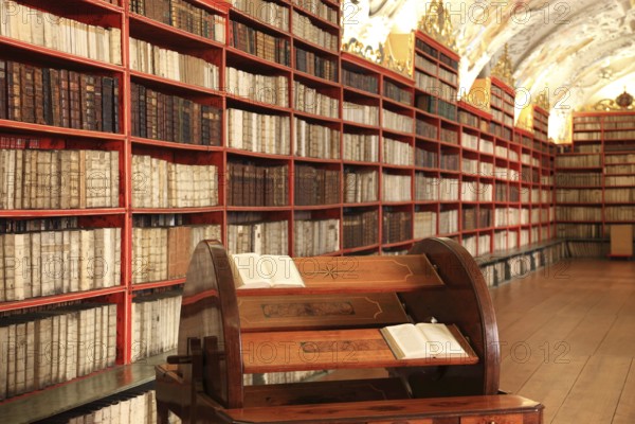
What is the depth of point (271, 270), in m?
2.598
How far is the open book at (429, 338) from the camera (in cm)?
246.7
